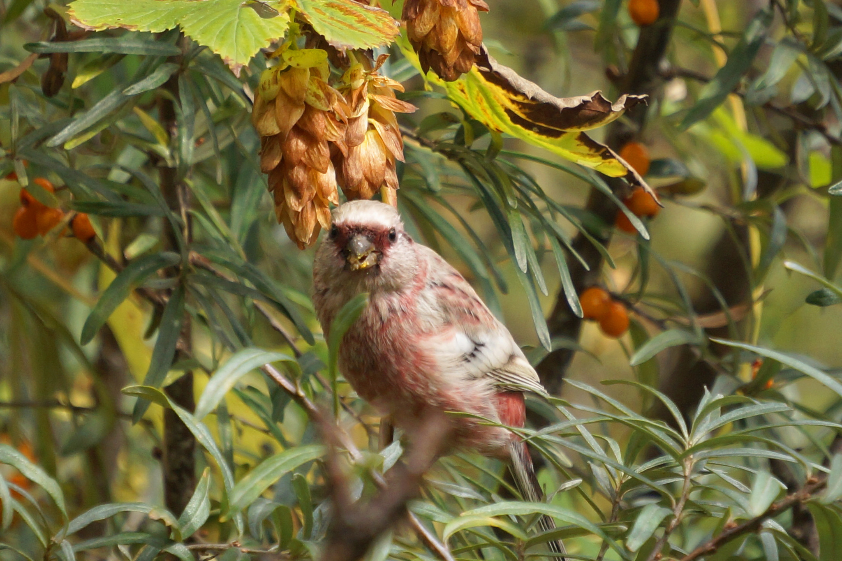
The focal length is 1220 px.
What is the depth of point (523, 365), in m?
0.411
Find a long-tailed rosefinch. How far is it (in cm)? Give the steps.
Pixel: (424, 336)
Edges: (334, 213), (563, 551)
Size in the image = sqrt((563 - 334)^2 + (551 - 213)^2) = 408 px
Actual size ≈ 13.2 cm
Depth = focal length * actual size / size in the image = 1220 * 13.2 / 408 = 39.5 cm
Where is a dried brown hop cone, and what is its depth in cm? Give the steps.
Pixel: (301, 141)
Edges: (295, 50), (304, 247)
Size in the image = sqrt((304 - 295)^2 + (247 - 50)^2) = 197 px
Actual size ≈ 4.9 cm
Depth = focal length * actual size / size in the image = 1220 * 4.9 / 197 = 30.3 cm
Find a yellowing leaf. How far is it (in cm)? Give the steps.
Pixel: (540, 114)
Edges: (403, 53), (647, 186)
Size in the image = sqrt((647 - 403)^2 + (186 - 53)^2) = 278 px
Actual size ≈ 7.4 cm
Depth = focal length * actual size / size in the image = 1220 * 7.4 / 278 = 32.5 cm
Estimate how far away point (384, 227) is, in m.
0.376
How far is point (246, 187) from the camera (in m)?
0.408
